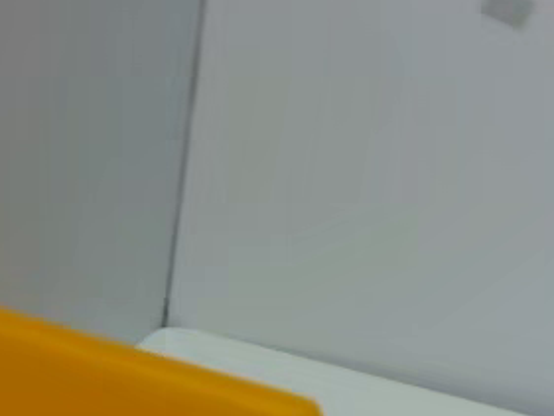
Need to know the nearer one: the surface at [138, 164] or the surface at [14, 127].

surface at [14, 127]

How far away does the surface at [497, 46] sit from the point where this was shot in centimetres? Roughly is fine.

79

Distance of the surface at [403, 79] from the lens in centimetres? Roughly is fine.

81

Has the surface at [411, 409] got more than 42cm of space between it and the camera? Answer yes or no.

Yes

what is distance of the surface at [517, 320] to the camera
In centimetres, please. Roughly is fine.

83

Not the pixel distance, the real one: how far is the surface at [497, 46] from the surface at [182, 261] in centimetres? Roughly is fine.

26

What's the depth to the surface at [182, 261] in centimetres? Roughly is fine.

87

